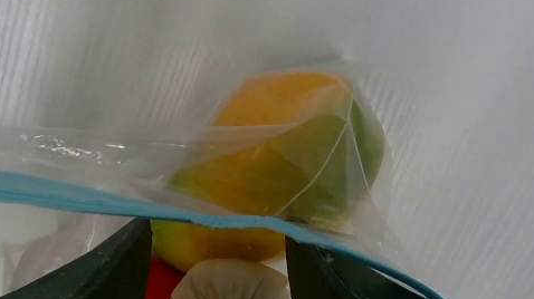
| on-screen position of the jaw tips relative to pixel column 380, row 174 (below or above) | below |
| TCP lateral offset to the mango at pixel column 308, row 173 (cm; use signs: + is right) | 3.3 |
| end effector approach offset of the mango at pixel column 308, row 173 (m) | 0.017 |
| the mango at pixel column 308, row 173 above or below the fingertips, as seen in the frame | above |
